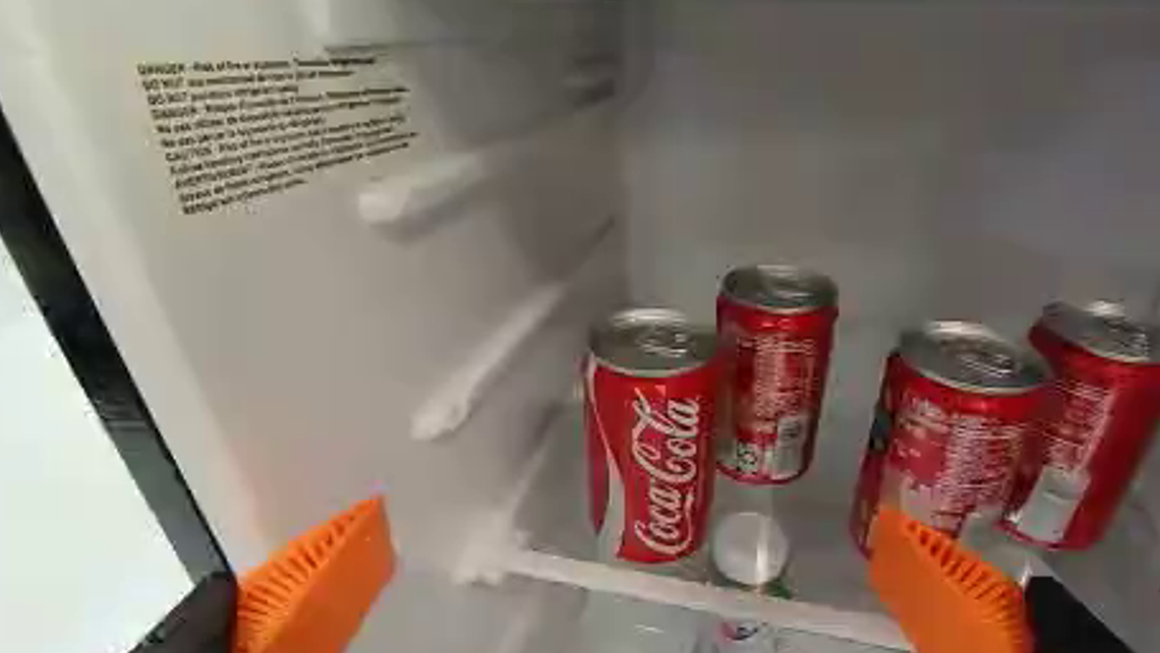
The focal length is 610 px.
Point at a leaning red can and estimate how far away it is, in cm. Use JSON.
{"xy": [1097, 422], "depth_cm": 24.4}
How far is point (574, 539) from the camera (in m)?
0.323
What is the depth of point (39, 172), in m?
0.115
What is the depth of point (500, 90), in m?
0.260
